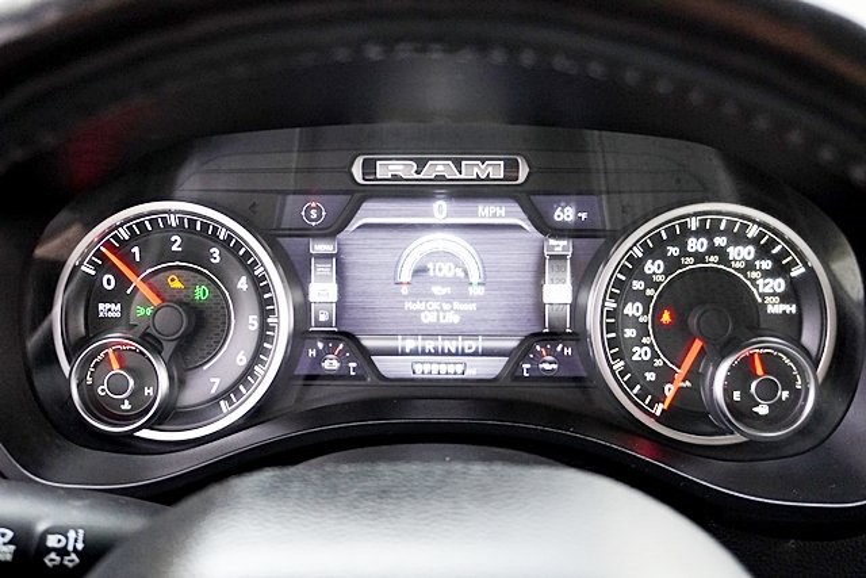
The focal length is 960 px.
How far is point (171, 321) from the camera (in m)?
0.45
